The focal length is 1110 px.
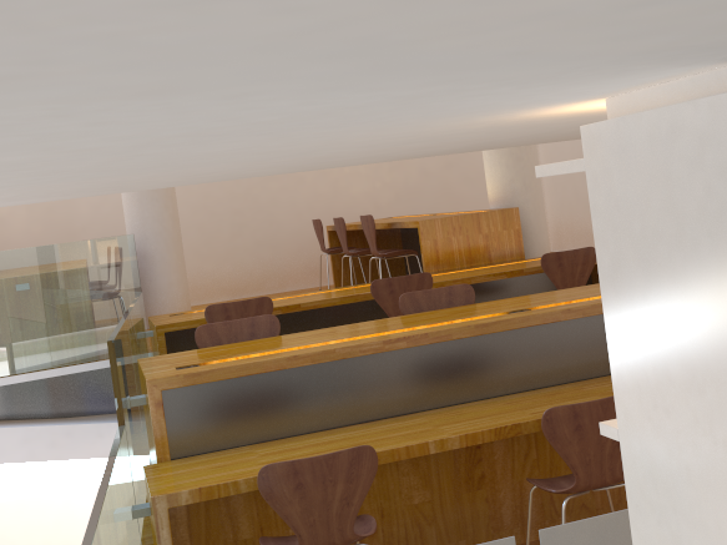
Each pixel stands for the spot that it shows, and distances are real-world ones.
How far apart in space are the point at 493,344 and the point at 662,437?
3.34 m

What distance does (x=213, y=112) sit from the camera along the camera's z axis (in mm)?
885

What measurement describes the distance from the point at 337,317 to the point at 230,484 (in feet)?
12.6

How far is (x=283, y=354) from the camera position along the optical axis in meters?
4.39

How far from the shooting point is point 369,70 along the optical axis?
73cm

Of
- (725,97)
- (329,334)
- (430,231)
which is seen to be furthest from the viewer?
(430,231)

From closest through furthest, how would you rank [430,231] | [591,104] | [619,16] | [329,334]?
[619,16] → [591,104] → [329,334] → [430,231]

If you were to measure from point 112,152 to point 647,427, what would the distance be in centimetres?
66

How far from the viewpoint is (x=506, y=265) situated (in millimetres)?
7592

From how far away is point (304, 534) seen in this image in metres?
3.59

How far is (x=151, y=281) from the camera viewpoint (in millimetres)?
9070

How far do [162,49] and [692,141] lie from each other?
67 cm

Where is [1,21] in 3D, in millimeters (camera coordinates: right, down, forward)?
(-138, -96, 432)

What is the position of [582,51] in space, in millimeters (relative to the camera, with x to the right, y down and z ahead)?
(155, -156, 764)

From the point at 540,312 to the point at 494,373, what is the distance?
0.32m

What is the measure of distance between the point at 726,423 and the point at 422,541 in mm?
3496

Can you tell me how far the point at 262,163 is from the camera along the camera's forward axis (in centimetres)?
184

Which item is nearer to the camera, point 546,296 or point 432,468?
point 432,468

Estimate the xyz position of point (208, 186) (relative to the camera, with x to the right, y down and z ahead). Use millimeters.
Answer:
(-1514, -851, 11020)

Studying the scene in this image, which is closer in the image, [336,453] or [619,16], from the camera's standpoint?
[619,16]

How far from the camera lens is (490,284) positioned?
25.7 feet

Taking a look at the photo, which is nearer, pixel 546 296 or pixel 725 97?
pixel 725 97

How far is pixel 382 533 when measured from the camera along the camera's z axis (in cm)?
441
